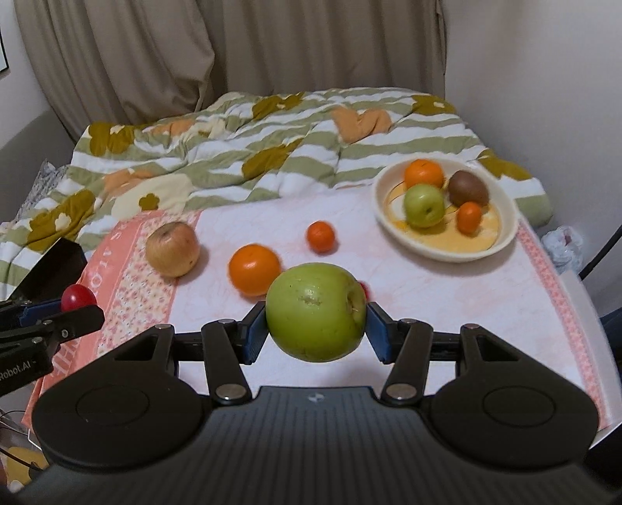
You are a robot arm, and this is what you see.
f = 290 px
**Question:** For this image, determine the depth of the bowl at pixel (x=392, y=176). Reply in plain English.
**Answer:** Relative to the camera, the bowl at pixel (x=392, y=176) sits at a depth of 40.2 cm.

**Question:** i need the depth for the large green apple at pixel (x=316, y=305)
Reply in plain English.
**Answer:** From where the picture was taken, the large green apple at pixel (x=316, y=305) is about 11.3 cm away.

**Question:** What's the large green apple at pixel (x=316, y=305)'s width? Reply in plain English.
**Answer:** Side to side, the width of the large green apple at pixel (x=316, y=305) is about 4.3 cm.

